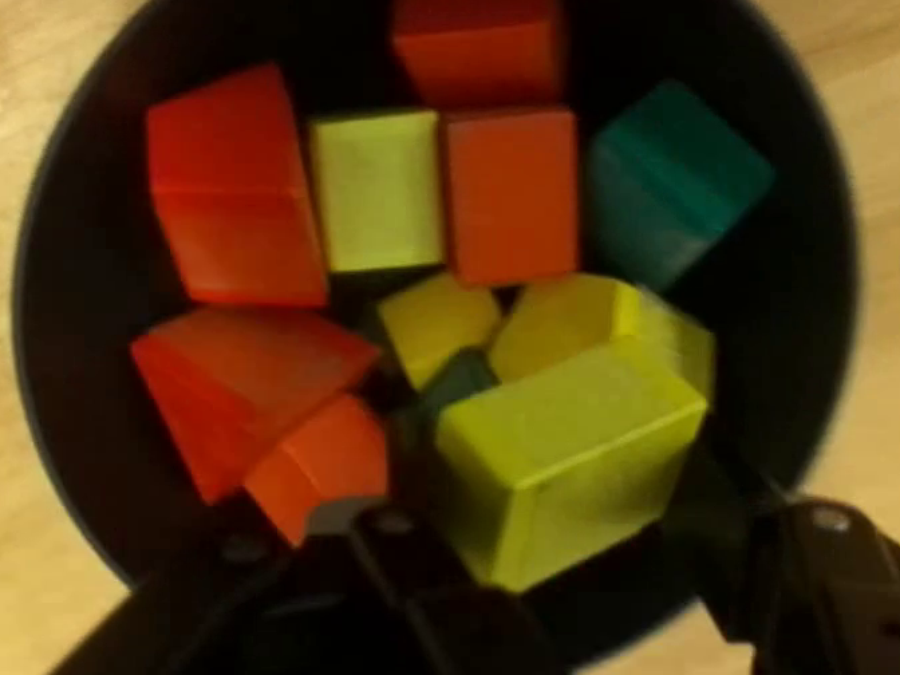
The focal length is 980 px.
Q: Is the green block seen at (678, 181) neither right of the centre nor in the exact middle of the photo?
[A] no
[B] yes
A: A
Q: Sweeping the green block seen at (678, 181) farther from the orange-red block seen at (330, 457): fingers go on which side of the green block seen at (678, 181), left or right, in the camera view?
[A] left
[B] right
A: A
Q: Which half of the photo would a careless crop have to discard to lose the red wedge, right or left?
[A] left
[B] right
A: A
